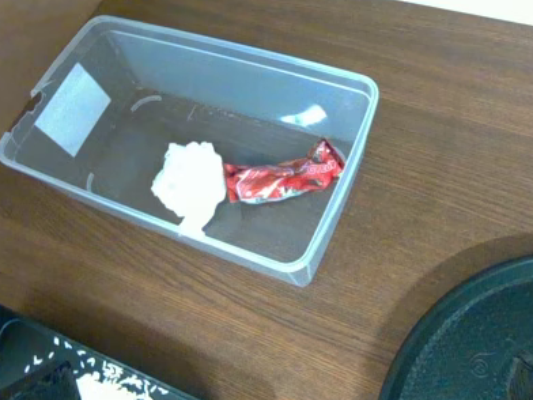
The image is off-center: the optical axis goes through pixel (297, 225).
how far is the red wrapper from the camera along each axis (x forward, y right, z down)? give three numbers in cm.
(43.2, -2.6, -4.2)

With the camera at the origin and axes x forward, y right, z down, what are the coordinates of the white tissue in cm?
(44.4, -10.9, -3.8)

